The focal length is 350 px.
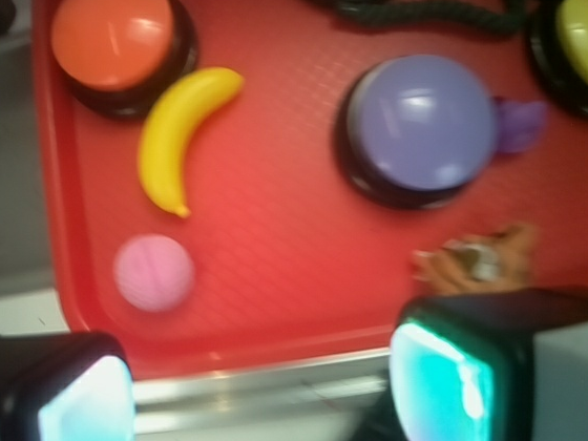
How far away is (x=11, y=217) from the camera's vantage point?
208 millimetres

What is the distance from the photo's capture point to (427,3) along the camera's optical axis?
0.701ft

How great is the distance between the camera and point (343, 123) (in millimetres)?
197

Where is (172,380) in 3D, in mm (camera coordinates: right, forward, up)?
(-71, 195, -95)

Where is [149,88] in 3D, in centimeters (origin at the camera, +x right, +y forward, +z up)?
(-8.3, 19.3, 7.6)

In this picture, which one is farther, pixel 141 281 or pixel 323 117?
pixel 323 117

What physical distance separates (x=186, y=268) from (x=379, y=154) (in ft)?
0.380

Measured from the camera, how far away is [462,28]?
0.724 feet

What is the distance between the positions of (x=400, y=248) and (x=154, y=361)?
0.518 feet

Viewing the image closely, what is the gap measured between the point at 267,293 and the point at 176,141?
0.334ft

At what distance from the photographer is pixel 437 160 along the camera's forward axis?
0.589 feet

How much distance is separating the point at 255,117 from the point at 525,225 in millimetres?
165

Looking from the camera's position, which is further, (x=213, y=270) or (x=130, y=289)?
(x=213, y=270)

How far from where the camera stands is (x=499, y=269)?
179mm

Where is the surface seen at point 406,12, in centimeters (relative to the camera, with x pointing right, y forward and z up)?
(7.0, 21.4, 12.9)

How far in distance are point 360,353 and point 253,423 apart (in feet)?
0.250

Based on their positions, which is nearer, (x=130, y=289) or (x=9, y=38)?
(x=130, y=289)

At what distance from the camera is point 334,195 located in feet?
0.686

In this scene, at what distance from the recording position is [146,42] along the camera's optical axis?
0.599 feet

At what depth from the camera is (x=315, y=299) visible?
8.03 inches

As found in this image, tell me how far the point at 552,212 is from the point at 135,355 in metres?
0.266
